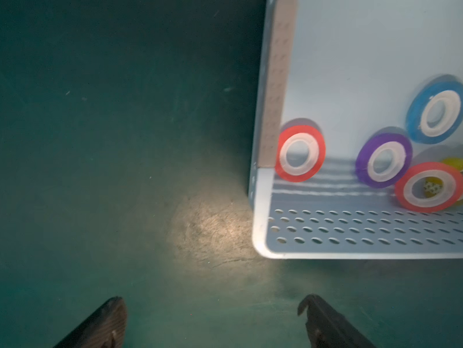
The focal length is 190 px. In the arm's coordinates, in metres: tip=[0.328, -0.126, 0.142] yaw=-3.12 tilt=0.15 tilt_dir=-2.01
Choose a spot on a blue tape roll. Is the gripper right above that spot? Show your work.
Blue tape roll: at (440, 90)
Where the gripper would land: (209, 190)
Offset right in the picture: about 0.231 m
Offset up in the picture: about 0.096 m
Picture right, in the arm's axes = (cos(yaw), sin(yaw)) = (cos(-3.12), sin(-3.12)) = (-1.000, -0.022)
Picture up, in the arm's axes = (-sin(yaw), cos(yaw)) = (0.022, -1.000)
Move = offset right * picture right + offset up * picture up = 0.231 * (-1.000, -0.022) + 0.096 * (0.022, -1.000) = (-0.229, -0.101) m
New position = tip + move = (0.328, -0.126) + (-0.229, -0.101) = (0.099, -0.227) m
Length of the move = sqrt((-0.229)^2 + (-0.101)^2) = 0.250 m
Lined up (within 0.02 m)? 0.250 >= 0.02, so no
